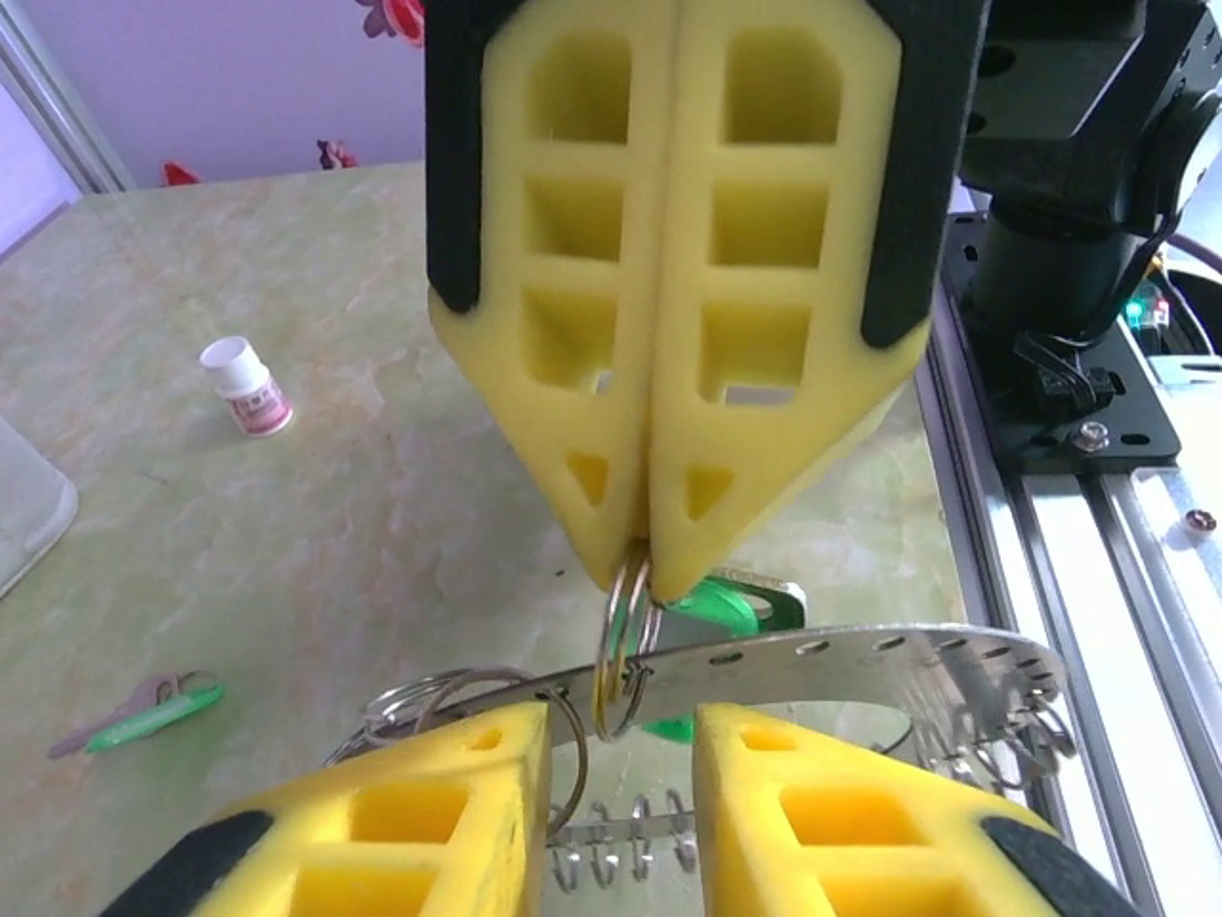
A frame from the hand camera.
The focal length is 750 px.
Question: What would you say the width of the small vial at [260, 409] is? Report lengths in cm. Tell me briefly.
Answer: Approximately 2.6 centimetres.

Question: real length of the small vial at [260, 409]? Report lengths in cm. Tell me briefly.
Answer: It's 5.6 centimetres long.

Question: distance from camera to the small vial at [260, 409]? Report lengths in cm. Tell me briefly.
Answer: I'd estimate 40.6 centimetres.

